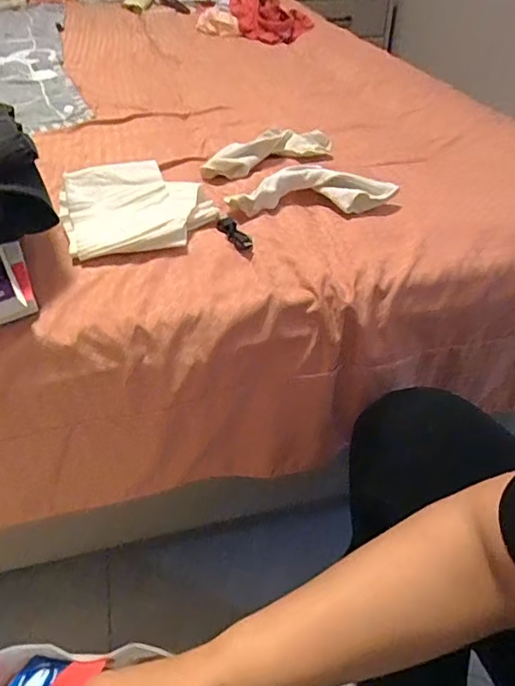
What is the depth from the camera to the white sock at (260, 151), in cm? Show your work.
Edges: (200, 172), (329, 139)
Physical size across the line of sight ≈ 18.2 cm
Apparent size = √((329 - 200)² + (172 - 139)²) = 133 px
Focal length ≈ 520 px
Distance from the camera = focal length × physical size / apparent size = 520 × 18.2 / 133 = 71.2 cm
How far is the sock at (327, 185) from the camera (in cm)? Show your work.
Edges: (224, 199), (396, 194)
Physical size across the line of sight ≈ 19.8 cm
Apparent size = √((396 - 224)² + (199 - 194)²) = 172 px
Distance from the camera = focal length × physical size / apparent size = 520 × 19.8 / 172 = 59.9 cm
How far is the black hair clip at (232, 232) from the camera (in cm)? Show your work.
Edges: (220, 218), (250, 251)
Physical size across the line of sight ≈ 4.8 cm
Apparent size = √((250 - 220)² + (251 - 218)²) = 45 px
Distance from the camera = focal length × physical size / apparent size = 520 × 4.8 / 45 = 55.5 cm
